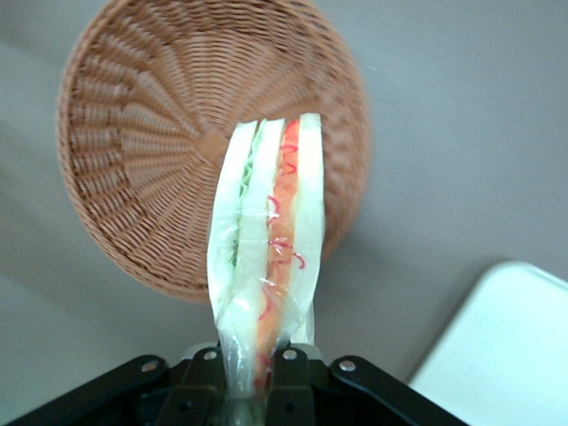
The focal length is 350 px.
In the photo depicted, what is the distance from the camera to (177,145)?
34.8cm

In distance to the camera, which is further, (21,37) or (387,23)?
(21,37)

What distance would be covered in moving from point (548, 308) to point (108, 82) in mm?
472

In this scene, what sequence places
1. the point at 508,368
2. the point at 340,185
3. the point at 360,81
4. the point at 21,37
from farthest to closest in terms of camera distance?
the point at 21,37 → the point at 508,368 → the point at 340,185 → the point at 360,81

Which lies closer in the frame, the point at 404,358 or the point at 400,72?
the point at 400,72

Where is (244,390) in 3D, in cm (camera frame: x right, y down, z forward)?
(-1.4, 5.9, 11.7)

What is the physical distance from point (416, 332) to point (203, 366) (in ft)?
0.974

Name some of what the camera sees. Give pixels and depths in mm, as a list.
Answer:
- basket (141, 150): 357 mm

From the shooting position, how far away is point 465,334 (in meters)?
0.341

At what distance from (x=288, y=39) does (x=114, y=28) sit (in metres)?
0.154

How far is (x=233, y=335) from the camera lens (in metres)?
0.129

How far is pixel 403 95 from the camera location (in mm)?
314

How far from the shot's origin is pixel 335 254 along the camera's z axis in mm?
352

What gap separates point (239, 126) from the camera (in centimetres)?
19.3

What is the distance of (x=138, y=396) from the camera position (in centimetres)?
10.0

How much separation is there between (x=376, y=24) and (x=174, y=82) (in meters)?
0.198

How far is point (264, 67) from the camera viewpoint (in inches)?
12.50

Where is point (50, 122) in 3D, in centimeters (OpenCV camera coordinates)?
(-26.6, -10.7, 38.4)
